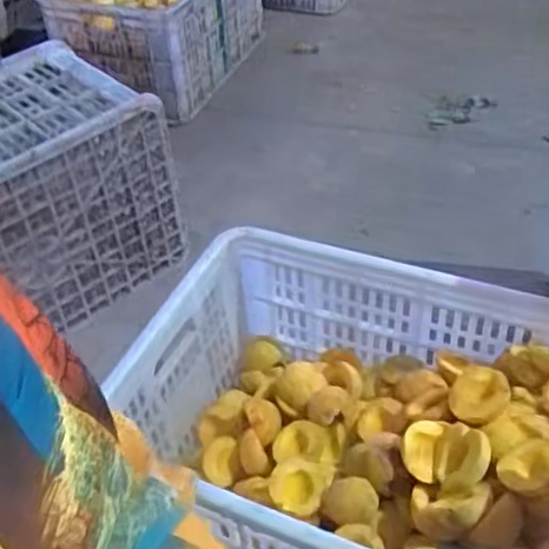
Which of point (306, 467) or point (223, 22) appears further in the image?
point (223, 22)

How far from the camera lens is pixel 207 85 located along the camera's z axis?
1710mm

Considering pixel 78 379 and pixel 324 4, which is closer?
pixel 78 379

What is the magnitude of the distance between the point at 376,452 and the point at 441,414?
8.2 centimetres

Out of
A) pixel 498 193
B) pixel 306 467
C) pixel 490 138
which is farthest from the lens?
pixel 490 138

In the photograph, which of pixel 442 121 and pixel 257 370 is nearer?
pixel 257 370

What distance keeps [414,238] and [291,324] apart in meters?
0.424

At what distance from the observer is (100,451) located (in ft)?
1.021

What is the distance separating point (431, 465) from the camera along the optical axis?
0.695m

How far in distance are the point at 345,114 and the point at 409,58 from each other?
31.9 centimetres

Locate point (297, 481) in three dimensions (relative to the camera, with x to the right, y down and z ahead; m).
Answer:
(0.024, 0.218, 0.755)

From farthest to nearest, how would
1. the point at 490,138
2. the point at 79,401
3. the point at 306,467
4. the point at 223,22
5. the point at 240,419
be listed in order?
the point at 223,22, the point at 490,138, the point at 240,419, the point at 306,467, the point at 79,401

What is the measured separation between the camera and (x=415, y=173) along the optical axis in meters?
1.373

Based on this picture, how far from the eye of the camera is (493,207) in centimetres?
131.3

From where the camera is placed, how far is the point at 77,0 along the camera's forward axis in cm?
155.4

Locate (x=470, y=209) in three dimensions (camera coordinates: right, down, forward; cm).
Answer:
(36.5, -12.2, 131.2)

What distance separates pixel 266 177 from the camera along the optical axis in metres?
1.408

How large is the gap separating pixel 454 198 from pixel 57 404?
114.0cm

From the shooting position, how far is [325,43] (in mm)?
1903

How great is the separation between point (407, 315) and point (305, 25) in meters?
1.409

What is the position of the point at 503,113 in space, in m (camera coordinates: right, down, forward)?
(0.497, -0.349, 1.519)

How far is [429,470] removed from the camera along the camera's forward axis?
690 millimetres

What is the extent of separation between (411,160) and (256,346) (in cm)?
63.2
